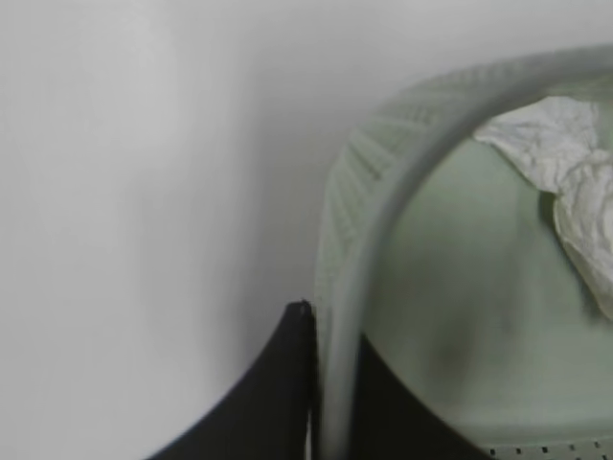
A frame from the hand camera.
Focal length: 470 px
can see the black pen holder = False.
